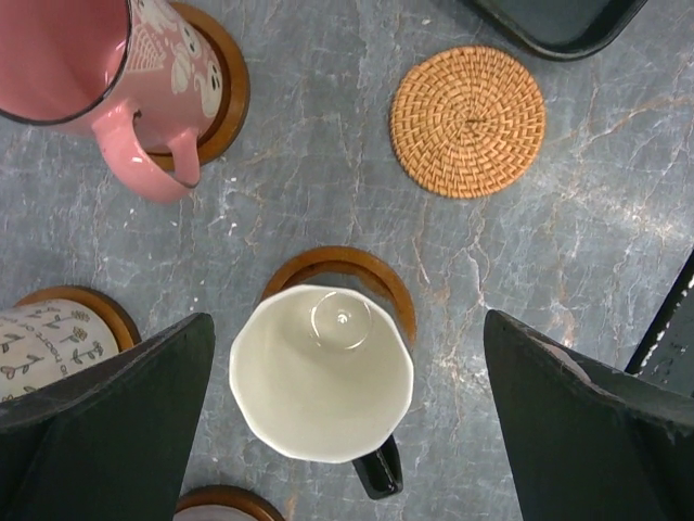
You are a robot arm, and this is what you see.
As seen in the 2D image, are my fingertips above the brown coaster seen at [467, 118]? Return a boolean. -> false
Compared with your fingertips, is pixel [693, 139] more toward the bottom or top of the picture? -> top
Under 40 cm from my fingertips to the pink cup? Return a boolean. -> true
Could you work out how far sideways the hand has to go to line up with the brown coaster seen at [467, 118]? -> 7.8 cm to the right
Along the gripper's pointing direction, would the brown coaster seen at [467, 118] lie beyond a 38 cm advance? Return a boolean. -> false
